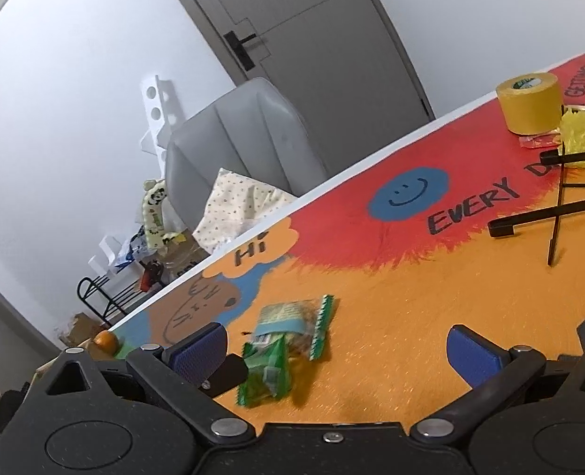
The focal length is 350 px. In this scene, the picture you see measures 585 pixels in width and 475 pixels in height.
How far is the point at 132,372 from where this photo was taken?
8.2cm

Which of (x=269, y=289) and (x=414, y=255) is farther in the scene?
(x=269, y=289)

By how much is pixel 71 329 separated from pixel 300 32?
2399mm

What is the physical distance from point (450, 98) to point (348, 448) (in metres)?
1.71

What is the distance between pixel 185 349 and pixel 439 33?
1.46m

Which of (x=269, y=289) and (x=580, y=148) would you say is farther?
(x=269, y=289)

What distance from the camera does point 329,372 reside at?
0.24 m

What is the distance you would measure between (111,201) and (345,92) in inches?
58.02

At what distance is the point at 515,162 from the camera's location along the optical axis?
29.1 centimetres

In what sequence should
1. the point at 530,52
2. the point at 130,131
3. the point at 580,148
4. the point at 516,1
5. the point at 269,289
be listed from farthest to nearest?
the point at 130,131
the point at 530,52
the point at 516,1
the point at 269,289
the point at 580,148

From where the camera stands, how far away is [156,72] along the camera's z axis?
1583 millimetres

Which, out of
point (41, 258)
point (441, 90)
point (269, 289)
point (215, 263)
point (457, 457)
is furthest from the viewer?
point (41, 258)

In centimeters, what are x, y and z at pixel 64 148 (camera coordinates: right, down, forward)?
(-136.9, -51.9, 171.3)

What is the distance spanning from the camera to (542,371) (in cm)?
7.0

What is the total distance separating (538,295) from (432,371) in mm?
87

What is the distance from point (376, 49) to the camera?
160.5 centimetres

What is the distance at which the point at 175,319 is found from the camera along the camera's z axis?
1.451 ft

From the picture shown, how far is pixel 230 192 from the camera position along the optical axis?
0.97 meters

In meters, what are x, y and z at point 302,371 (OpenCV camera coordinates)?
(0.006, 0.104, 0.259)

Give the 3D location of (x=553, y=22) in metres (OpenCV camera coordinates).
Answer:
(0.577, -0.506, 0.522)

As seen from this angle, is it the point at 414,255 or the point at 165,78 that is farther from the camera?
the point at 165,78

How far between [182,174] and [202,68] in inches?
36.42

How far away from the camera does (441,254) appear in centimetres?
26.7
